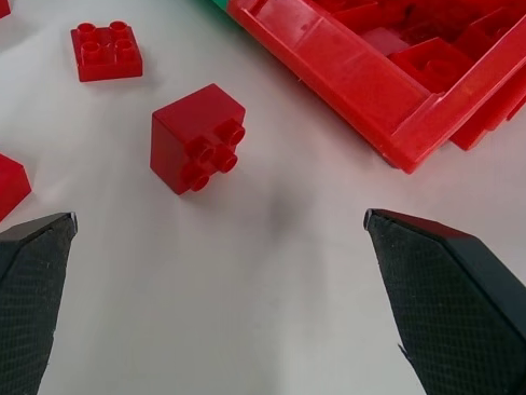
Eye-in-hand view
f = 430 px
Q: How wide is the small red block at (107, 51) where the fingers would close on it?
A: 32 mm
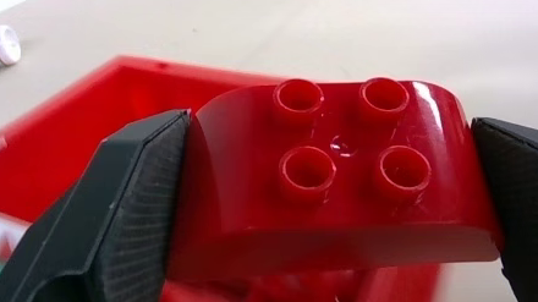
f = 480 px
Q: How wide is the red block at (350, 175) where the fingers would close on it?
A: 34 mm
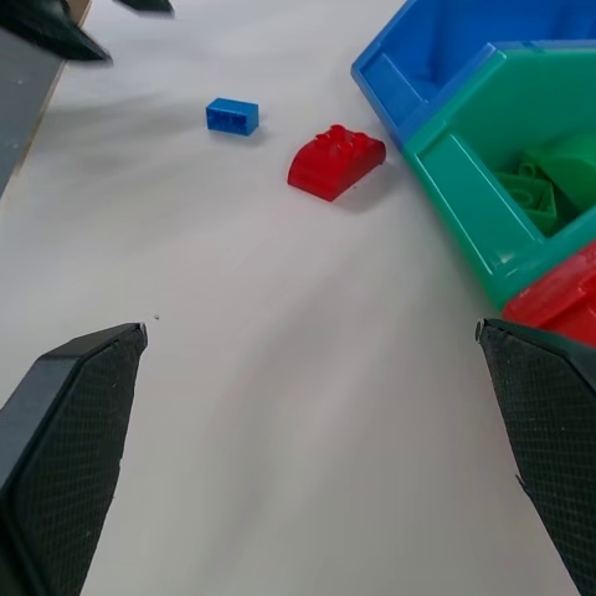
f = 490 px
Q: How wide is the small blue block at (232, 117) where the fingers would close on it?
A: 21 mm
